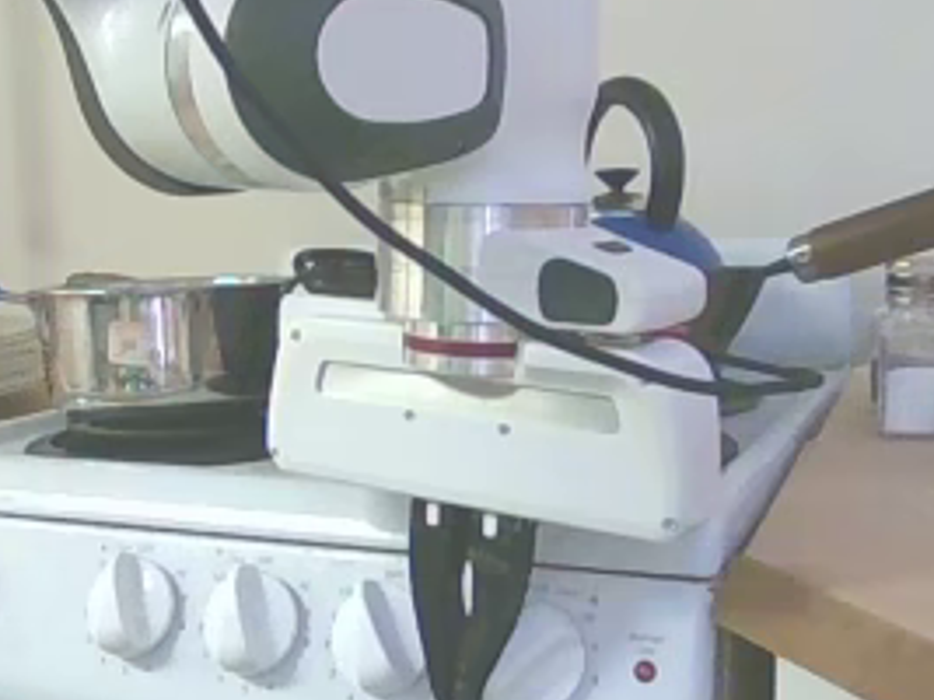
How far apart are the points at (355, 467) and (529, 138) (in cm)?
16.3
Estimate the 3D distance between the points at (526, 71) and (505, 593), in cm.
21.3
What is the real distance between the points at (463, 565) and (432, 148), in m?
0.184
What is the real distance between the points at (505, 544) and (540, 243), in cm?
12.6
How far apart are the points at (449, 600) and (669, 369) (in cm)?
14.5
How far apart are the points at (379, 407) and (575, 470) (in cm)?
9.3
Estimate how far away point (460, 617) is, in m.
0.582
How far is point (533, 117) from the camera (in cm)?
52.4
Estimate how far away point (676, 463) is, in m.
0.505
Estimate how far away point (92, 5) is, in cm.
55.3
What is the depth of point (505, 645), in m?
0.590
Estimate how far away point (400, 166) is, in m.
0.492
